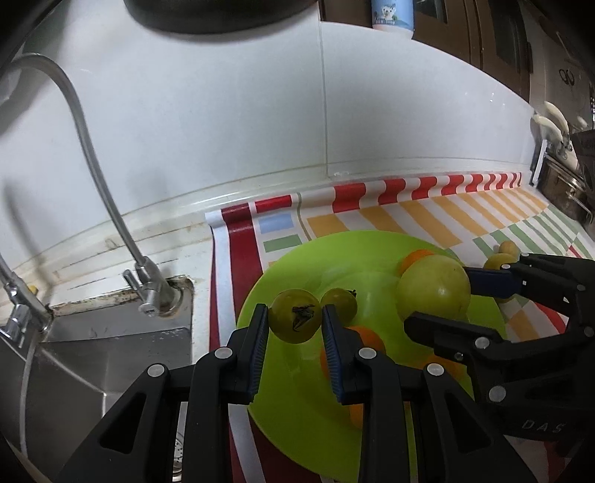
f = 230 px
Query: Hey, the place where the lime-green plate at (296, 409) is: how would the yellow-green fruit at (294, 314) have to move to get there, in the camera's left/right, up/down and forward/back?
(A) right 0.001 m, up 0.066 m, forward 0.007 m
(B) right 0.001 m, down 0.066 m, forward 0.007 m
Result: (B) right 0.001 m, down 0.066 m, forward 0.007 m
Query: Fingers open to 0.06 m. Is the yellow-green fruit at (294, 314) too wide for them?
(A) Yes
(B) No
Result: (B) No
